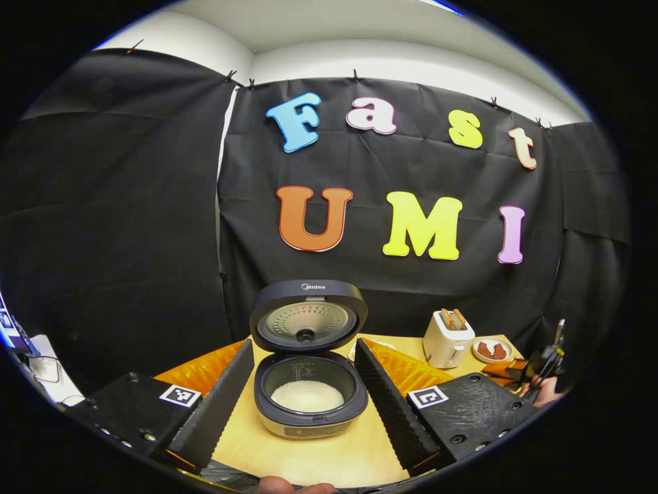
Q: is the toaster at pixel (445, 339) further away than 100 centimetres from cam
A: no
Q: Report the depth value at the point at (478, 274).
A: ~76.5 centimetres
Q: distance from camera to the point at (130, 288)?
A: ~52.9 centimetres
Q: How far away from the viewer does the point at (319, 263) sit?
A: ~90.8 centimetres
